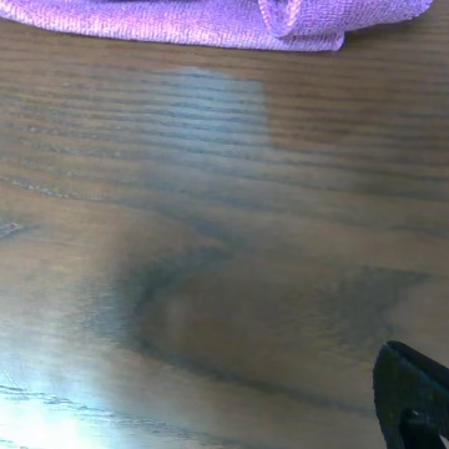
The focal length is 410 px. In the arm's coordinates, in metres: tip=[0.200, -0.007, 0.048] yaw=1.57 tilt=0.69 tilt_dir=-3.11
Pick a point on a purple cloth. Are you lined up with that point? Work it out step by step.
Purple cloth: pixel (297, 25)
Going straight down, the gripper lands at: (181, 356)
Gap right in the picture ≈ 0.044 m
Gap up in the picture ≈ 0.118 m
Picture right, in the arm's axes = (cos(yaw), sin(yaw)) = (cos(1.57), sin(1.57)) = (0.001, 1.000)
Picture up, in the arm's axes = (-sin(yaw), cos(yaw)) = (-1.000, 0.001)
Move = gap right × picture right + gap up × picture up = 0.044 × (0.001, 1.000) + 0.118 × (-1.000, 0.001) = (-0.118, 0.044) m
New position = tip + move = (0.200, -0.007) + (-0.118, 0.044) = (0.082, 0.037) m
Distance to move = √((-0.118)² + 0.044²) = 0.126 m
Lined up (within 0.02 m)? 0.126 ≥ 0.02, so no
